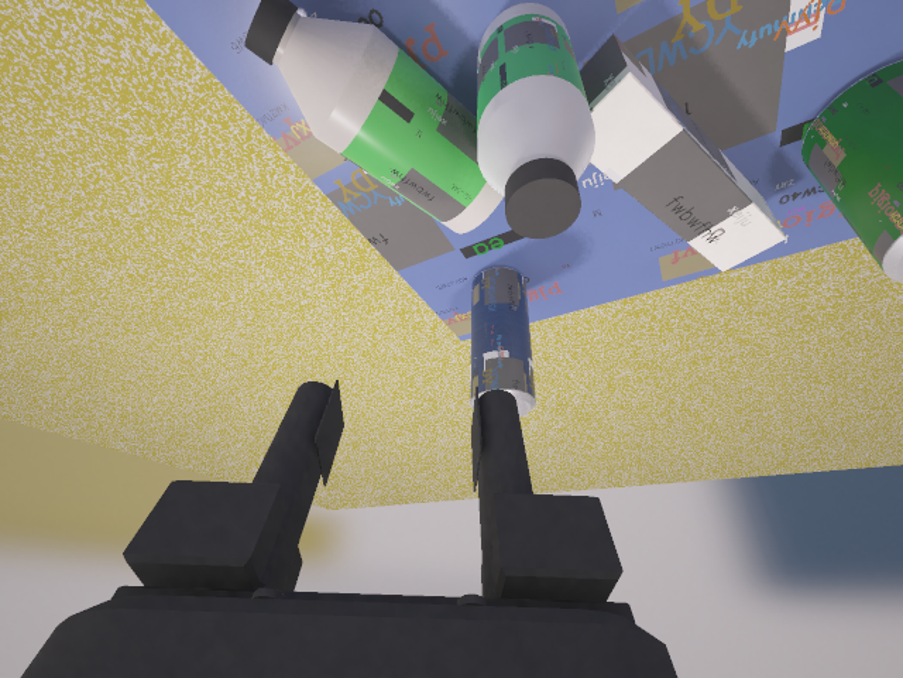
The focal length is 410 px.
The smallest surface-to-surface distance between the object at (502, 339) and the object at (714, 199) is 12.7 cm.
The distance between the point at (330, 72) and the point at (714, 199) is 23.8 cm.
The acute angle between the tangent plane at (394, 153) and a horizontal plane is 6°.
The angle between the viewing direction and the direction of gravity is 57°.
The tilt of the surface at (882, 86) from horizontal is 90°.
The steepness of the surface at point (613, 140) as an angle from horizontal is 0°.
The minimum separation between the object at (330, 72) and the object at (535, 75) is 0.6 cm.
